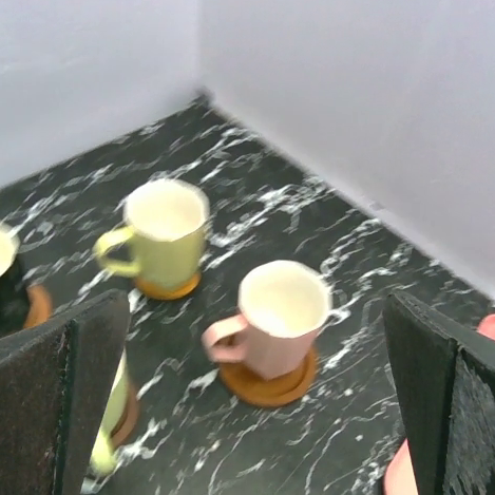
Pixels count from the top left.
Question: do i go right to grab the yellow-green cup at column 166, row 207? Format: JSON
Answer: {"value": false}

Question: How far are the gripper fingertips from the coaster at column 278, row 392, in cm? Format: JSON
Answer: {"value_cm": 35.0}

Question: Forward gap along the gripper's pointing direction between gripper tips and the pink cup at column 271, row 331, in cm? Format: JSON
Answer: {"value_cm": 11.5}

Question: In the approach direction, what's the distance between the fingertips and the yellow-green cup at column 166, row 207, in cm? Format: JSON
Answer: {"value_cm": 26.2}

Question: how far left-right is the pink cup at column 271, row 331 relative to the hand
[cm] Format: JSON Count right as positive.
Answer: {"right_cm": 0.4}

